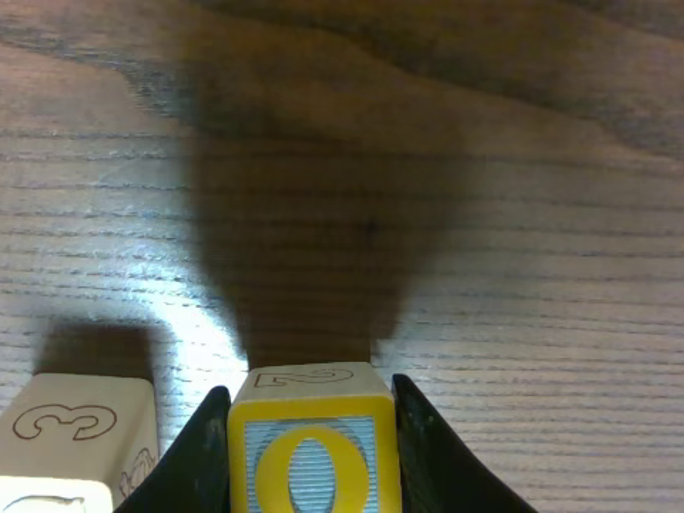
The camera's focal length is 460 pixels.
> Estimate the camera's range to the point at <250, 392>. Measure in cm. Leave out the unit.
8.6
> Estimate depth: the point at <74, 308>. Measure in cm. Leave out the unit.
9.9
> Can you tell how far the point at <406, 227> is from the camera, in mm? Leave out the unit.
100
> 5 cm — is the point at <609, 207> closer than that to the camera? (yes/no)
no
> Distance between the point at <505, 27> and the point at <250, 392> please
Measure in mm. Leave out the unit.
83
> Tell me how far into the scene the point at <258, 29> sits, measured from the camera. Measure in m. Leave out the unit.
0.083
